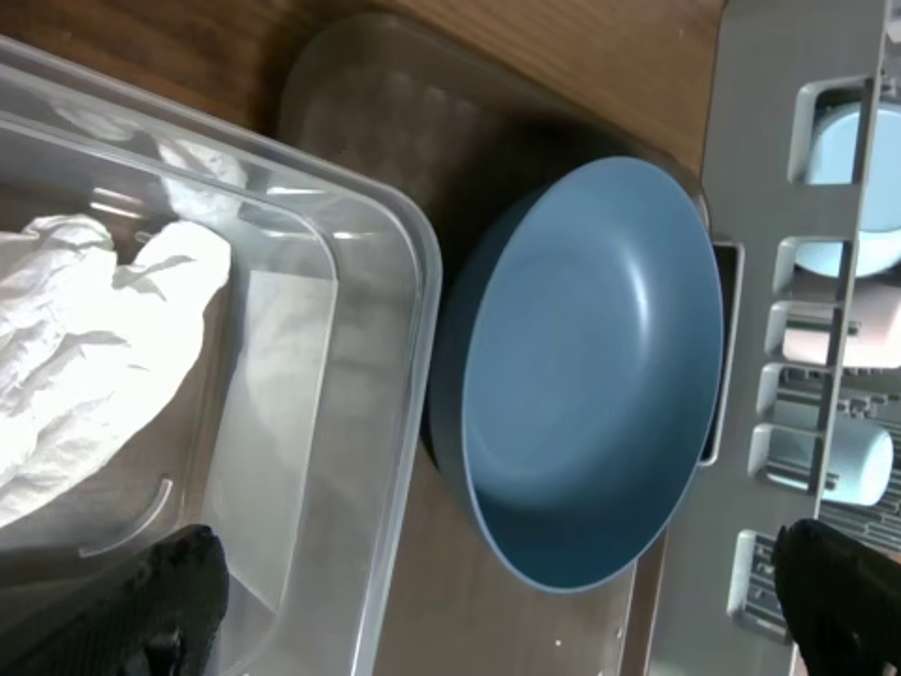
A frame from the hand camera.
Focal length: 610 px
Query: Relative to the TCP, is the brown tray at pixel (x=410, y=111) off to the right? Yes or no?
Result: no
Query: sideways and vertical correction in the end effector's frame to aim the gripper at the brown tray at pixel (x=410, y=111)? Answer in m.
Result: The alignment correction needed for the brown tray at pixel (x=410, y=111) in the gripper frame is 0.034 m to the left and 0.047 m up.
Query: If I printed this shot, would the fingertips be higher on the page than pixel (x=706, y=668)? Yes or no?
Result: Yes.
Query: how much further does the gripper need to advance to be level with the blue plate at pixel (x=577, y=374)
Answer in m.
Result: 0.225 m ahead.
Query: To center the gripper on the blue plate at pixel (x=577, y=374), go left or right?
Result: The blue plate at pixel (x=577, y=374)? right.
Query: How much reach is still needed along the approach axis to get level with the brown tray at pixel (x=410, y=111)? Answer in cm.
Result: Roughly 19.0 cm ahead of the tips.
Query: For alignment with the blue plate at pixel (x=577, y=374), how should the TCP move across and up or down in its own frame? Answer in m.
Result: The gripper should go 0.045 m to the right and 0.095 m down.
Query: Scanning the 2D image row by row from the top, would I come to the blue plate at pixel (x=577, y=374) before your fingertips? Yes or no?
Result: Yes.
